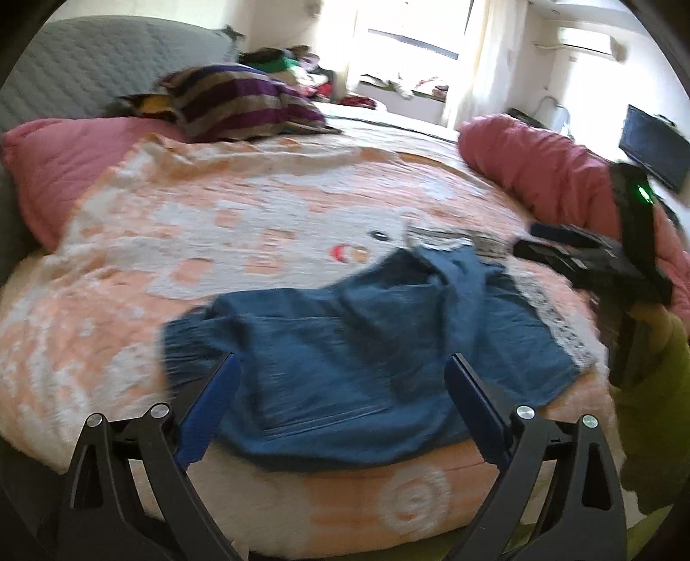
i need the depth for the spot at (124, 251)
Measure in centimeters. It's about 28.5 cm away.
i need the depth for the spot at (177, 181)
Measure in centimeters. It's about 45.3 cm away.
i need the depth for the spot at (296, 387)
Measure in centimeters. It's about 18.8 cm away.
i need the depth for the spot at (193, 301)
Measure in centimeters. It's about 26.1 cm away.
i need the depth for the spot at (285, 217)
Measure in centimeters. It's about 41.2 cm away.
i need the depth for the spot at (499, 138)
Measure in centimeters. It's about 66.1 cm away.
